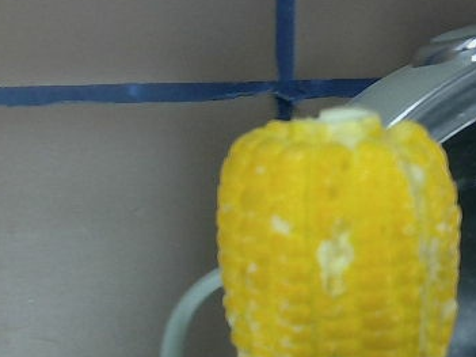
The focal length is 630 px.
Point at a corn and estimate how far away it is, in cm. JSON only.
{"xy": [338, 216], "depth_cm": 12.7}
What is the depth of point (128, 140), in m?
0.328
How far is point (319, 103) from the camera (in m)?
0.329
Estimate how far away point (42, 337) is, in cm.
34.0
